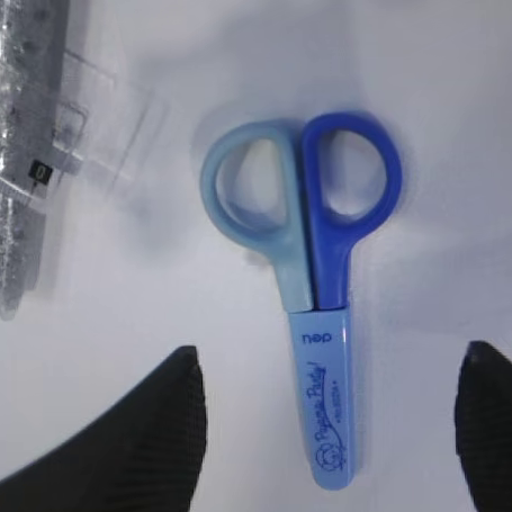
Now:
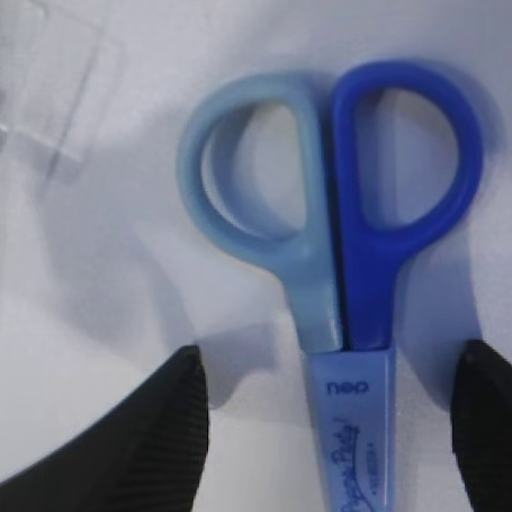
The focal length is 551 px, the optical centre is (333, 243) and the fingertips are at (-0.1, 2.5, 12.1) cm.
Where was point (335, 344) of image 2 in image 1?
[307, 305]
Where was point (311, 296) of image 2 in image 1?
[290, 271]
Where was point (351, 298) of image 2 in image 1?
[318, 272]
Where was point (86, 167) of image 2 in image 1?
[135, 184]
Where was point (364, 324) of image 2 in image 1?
[327, 291]
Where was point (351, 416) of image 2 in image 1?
[320, 360]
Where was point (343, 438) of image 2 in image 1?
[315, 377]
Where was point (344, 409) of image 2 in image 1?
[315, 354]
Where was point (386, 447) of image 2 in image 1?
[346, 383]
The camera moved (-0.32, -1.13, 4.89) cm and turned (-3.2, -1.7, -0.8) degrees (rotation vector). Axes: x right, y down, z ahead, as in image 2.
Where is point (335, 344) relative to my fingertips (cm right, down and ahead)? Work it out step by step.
Match in image 1: (307, 305)
Lens distortion: small
Without the rotation = (307, 305) rotated by (3.2, 1.7, 0.8) degrees = (323, 274)
Shift in y = 274 - 344 = -70 px
Pixels from centre = 274 - 243 = 31 px
Depth = (focal length × move down - pixels from centre × move ahead) / shift = (551 × (-1.13) - 31 × 4.89) / (-70) = (-622.63 - 151.59) / (-70) = -774.22 / (-70) = 11.1 cm
Right of the camera = (x - centre x) × depth / focal length = (335 - 333) × 11.1 / 551 = 0.0 cm
Down from the camera = (y - centre y) × depth / focal length = (344 - 243) × 11.1 / 551 = 2.0 cm
From the fingertips = (right, down, depth) - fingertips = (0.0, 2.0, 11.1) - (-0.1, 2.5, 12.1) = (0.1, -0.5, -1.0) cm
Would the fingertips close on that exact spot? yes
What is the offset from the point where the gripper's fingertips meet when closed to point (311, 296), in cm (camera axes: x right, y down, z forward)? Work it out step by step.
Match in image 1: (290, 271)
Lens distortion: small
Without the rotation = (290, 271) rotated by (3.2, 1.7, 0.8) degrees = (306, 240)
Shift in y = 240 - 296 = -56 px
Pixels from centre = 240 - 243 = -3 px
Depth = (focal length × move down - pixels from centre × move ahead) / shift = (551 × (-1.13) - (-3) × 4.89) / (-56) = (-622.63 - (-14.67)) / (-56) = -607.96 / (-56) = 10.9 cm
Right of the camera = (x - centre x) × depth / focal length = (311 - 333) × 10.9 / 551 = -0.4 cm
Down from the camera = (y - centre y) × depth / focal length = (296 - 243) × 10.9 / 551 = 1.0 cm
From the fingertips = (right, down, depth) - fingertips = (-0.4, 1.0, 10.9) - (-0.1, 2.5, 12.1) = (-0.3, -1.5, -1.2) cm
Would the fingertips close on that exact spot? no
